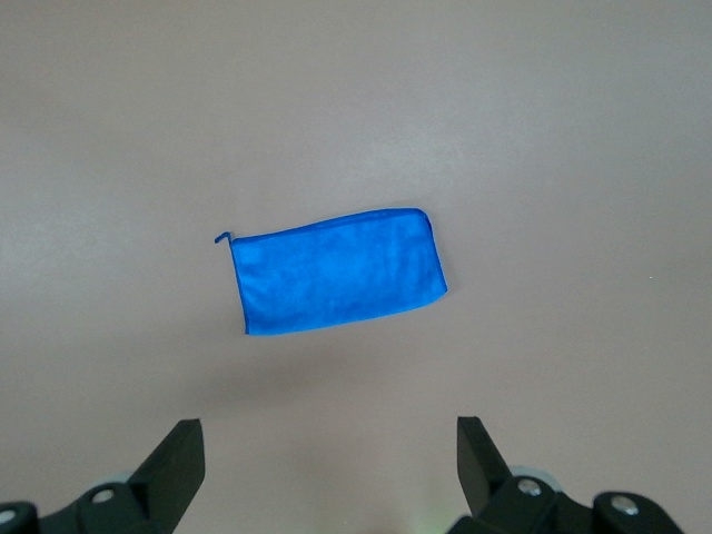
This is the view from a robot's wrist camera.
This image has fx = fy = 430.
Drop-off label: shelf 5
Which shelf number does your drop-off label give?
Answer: The label gives shelf 5.
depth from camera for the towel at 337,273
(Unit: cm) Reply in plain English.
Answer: Roughly 62.8 centimeters.
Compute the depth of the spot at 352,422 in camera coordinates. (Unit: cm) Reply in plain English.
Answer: About 65.7 centimeters from the camera.
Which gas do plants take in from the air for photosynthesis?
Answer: Plants take in carbon dioxide for photosynthesis.
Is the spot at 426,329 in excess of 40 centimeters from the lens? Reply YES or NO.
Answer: YES
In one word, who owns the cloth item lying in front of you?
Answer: Unknown
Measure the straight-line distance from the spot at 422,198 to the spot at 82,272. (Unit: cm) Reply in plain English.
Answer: ~50.9 centimeters
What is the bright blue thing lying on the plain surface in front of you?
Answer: It looks like a folded cloth or towel with a small loop at one corner.
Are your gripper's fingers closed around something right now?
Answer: No, the gripper's fingers are apart with nothing held between them.
